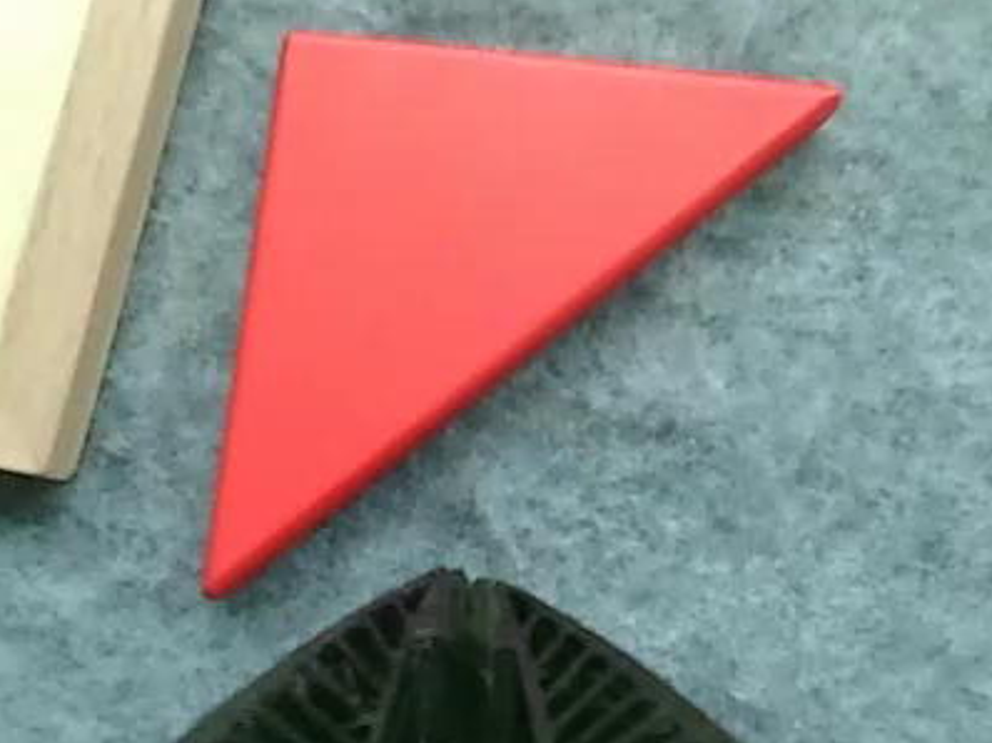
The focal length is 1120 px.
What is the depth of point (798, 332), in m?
0.139
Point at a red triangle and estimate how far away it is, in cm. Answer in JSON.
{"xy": [457, 195], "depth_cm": 12.7}
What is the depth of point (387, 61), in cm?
13.0
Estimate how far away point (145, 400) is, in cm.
13.3
